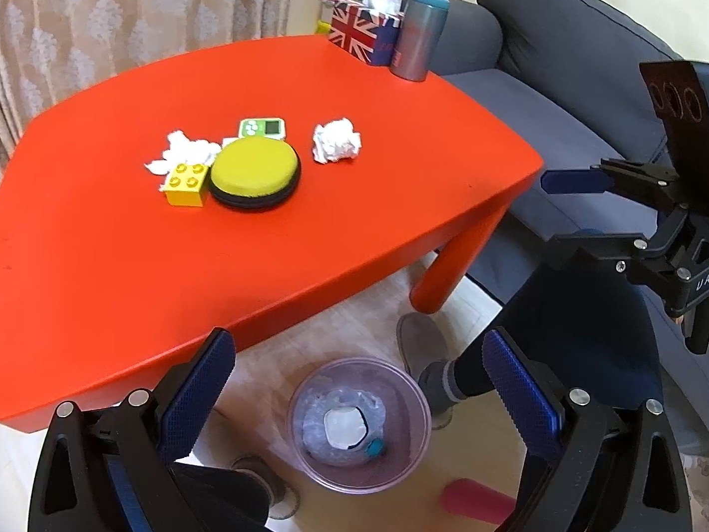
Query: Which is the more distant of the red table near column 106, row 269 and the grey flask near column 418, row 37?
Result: I'd go with the grey flask.
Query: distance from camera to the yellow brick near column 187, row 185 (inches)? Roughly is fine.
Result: Approximately 8 in.
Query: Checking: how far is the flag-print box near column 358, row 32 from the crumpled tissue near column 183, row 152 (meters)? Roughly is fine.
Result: It comes to 0.40 m.
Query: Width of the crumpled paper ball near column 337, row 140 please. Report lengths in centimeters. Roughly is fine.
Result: About 4 cm.
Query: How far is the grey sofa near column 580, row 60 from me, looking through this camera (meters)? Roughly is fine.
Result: The depth is 0.62 m.
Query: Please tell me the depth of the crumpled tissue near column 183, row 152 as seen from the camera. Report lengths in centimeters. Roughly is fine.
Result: Roughly 24 cm from the viewpoint.
